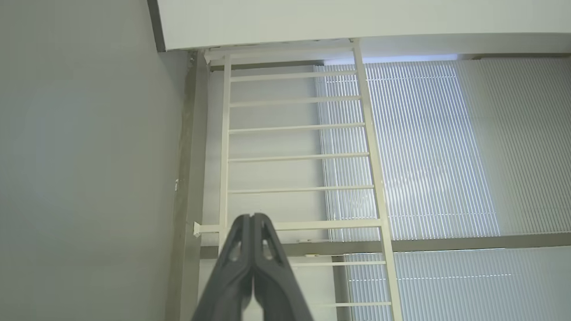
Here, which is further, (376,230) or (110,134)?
(376,230)

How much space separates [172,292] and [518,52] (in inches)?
80.08

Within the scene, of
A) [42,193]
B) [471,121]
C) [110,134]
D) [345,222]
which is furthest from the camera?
[471,121]

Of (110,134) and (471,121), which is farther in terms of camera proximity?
(471,121)

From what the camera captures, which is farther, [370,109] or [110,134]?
[370,109]

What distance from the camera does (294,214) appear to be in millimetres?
1261

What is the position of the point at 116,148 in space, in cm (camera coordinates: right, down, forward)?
(-52.7, -3.9, 84.4)

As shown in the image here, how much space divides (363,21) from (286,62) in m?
0.53

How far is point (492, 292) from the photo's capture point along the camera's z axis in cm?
123.6

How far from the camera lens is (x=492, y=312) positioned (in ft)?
3.97

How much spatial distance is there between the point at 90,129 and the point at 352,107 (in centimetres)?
112.0

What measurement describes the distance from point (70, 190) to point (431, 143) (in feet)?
4.81

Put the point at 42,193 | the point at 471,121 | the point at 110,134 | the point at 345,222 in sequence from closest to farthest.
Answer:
the point at 42,193, the point at 110,134, the point at 345,222, the point at 471,121

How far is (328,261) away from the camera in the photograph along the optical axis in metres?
1.21

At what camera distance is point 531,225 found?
132.0cm

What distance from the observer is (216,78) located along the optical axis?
152.9cm

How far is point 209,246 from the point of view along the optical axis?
4.099 feet

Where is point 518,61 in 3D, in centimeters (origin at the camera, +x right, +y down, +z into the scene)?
(121.6, -51.9, 158.1)

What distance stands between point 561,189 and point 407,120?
752 mm

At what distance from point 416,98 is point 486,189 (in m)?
0.53

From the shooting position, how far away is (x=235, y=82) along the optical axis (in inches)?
58.01

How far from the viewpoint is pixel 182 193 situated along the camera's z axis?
1214mm

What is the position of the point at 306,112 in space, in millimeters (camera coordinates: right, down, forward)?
(96, -233, 1424)
